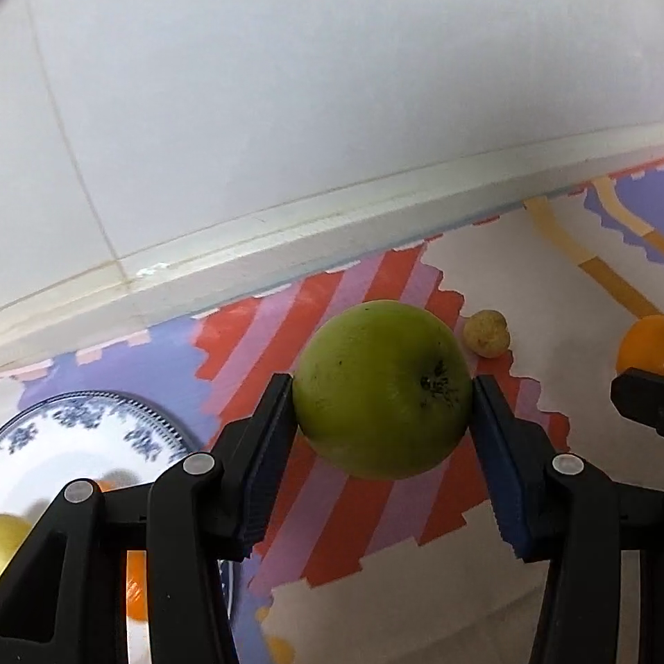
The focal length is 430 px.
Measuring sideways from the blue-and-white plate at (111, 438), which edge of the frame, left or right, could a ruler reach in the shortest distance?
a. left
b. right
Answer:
a.
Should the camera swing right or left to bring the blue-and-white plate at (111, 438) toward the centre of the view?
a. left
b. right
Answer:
a.
